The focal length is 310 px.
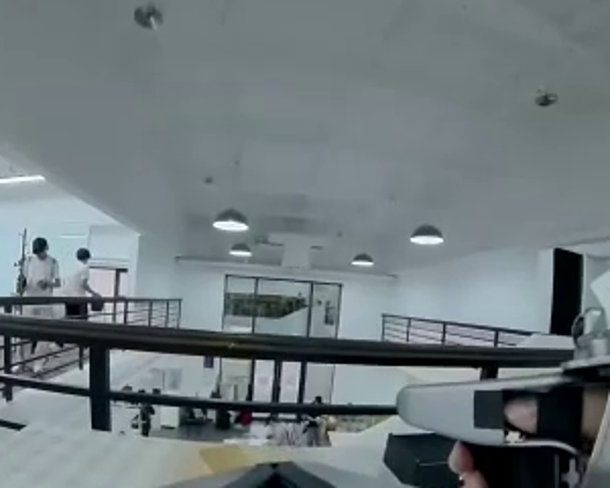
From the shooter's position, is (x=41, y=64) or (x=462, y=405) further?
(x=41, y=64)

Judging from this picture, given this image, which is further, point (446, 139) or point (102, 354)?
point (446, 139)

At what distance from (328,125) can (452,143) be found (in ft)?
5.786

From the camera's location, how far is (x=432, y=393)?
0.521 feet

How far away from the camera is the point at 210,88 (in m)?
3.510

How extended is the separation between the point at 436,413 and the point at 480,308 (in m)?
6.281

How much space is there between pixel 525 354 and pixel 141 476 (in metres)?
1.378

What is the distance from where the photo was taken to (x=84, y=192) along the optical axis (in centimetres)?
295.7

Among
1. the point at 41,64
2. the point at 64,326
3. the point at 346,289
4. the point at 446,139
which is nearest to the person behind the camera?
the point at 64,326

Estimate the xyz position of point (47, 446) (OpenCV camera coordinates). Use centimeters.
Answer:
(-57.8, 43.0, 44.6)

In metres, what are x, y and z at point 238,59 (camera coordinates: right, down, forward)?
(-0.652, -1.995, 3.130)

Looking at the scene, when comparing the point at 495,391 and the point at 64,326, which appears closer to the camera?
the point at 495,391

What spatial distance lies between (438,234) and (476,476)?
5143mm

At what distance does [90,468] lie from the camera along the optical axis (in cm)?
41.6

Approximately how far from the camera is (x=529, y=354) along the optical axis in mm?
1070

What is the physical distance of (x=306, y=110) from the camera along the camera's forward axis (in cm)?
396.2

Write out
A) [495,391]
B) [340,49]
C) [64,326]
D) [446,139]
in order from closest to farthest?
[495,391]
[64,326]
[340,49]
[446,139]

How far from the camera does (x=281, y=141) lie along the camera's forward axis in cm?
458.7

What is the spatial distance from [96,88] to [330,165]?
11.627 feet

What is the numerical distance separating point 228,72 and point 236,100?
0.483 meters

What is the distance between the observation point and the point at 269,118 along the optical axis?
4113 mm

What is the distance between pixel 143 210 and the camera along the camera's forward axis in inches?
183.24

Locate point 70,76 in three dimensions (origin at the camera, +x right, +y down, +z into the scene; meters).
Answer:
(-2.023, -1.635, 2.245)
